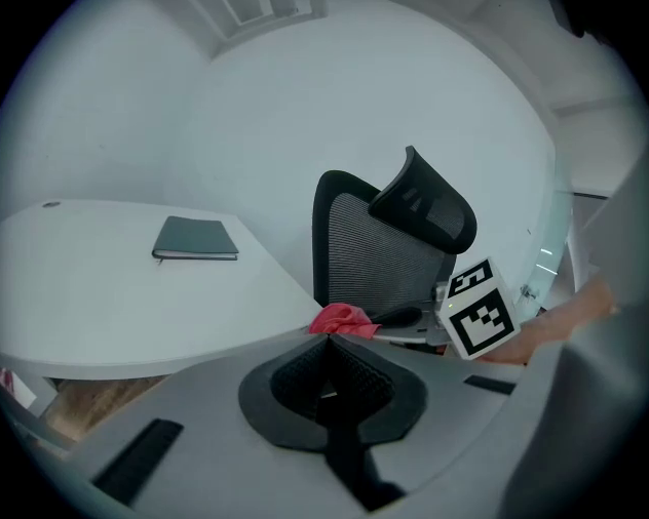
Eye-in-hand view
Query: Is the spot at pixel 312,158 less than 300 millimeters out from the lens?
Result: No
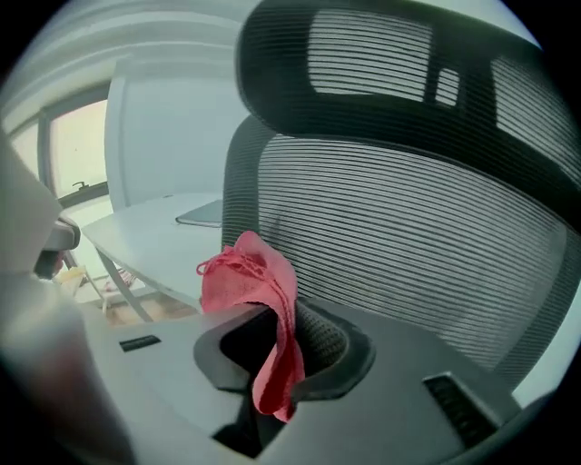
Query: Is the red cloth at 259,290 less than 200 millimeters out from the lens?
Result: Yes
